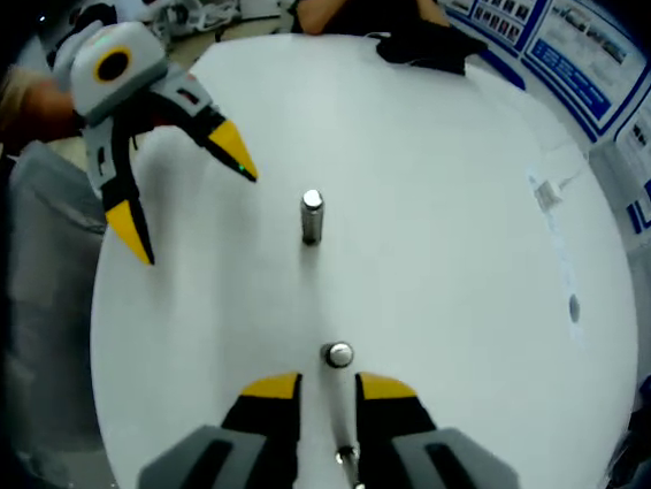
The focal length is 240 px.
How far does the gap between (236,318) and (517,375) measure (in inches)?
10.79

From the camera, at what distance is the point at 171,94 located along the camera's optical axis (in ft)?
0.42

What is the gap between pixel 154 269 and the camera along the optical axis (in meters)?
0.18

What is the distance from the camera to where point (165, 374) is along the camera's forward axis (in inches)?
5.70

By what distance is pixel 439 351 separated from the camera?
0.17 m

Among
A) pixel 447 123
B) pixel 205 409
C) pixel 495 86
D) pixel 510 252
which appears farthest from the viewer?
pixel 495 86

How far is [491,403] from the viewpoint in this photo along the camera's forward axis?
0.491ft

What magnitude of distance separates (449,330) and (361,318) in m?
0.08

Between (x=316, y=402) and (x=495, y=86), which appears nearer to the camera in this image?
(x=316, y=402)

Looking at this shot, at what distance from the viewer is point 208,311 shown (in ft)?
0.56

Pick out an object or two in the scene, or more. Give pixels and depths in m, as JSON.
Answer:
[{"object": "bare pin", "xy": [349, 464], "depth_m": 0.123}]

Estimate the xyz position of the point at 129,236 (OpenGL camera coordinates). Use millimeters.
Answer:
(-127, 8, -120)

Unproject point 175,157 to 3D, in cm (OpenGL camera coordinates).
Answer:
(-17.7, 10.6, -23.4)

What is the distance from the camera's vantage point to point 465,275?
200 mm

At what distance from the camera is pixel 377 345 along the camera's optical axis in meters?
0.17

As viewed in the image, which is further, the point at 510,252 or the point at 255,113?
the point at 255,113

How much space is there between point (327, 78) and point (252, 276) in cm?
32.2

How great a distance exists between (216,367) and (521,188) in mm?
427
